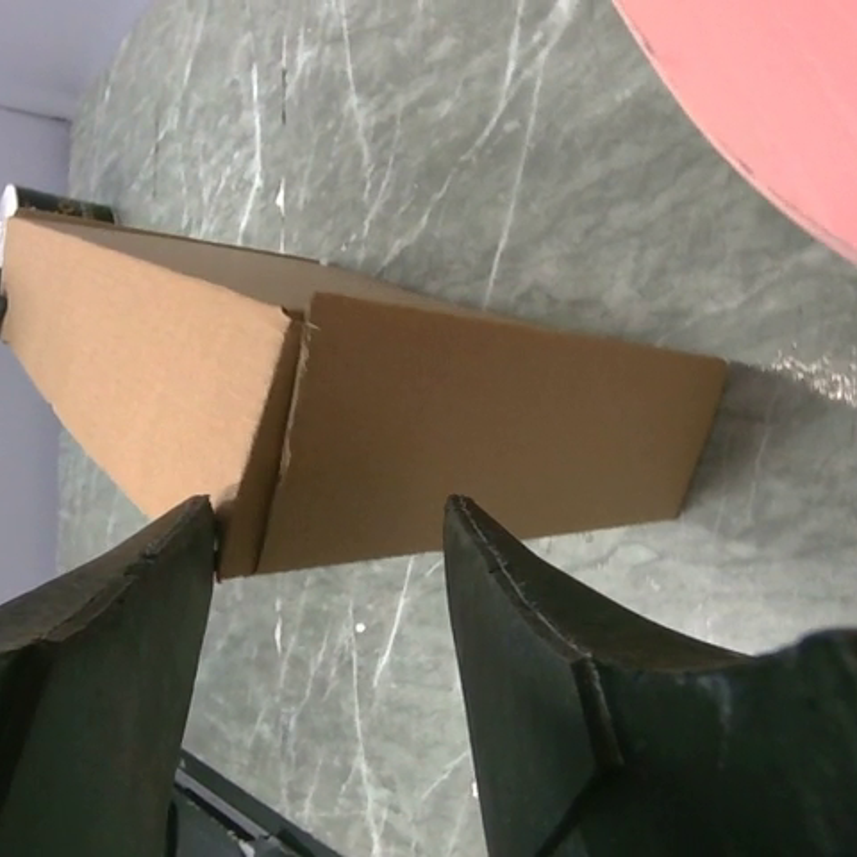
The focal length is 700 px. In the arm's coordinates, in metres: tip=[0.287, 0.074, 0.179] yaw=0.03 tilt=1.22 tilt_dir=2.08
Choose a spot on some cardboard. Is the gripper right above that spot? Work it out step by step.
Cardboard: pixel (316, 397)
Going straight down, the gripper lands at: (711, 509)
Gap right in the picture ≈ 0.003 m
Gap up in the picture ≈ 0.024 m
Picture right, in the arm's axes = (cos(yaw), sin(yaw)) = (cos(0.03), sin(0.03)) = (1.000, 0.030)
Picture up, in the arm's axes = (-sin(yaw), cos(yaw)) = (-0.030, 1.000)
Move = gap right · picture right + gap up · picture up = 0.003 · (1.000, 0.030) + 0.024 · (-0.030, 1.000) = (0.002, 0.024) m
Goal = tip + move = (0.287, 0.074) + (0.002, 0.024) = (0.289, 0.098) m
Length of the move = √(0.002² + 0.024²) = 0.024 m
Lined up (within 0.02 m)? 0.024 ≥ 0.02, so no
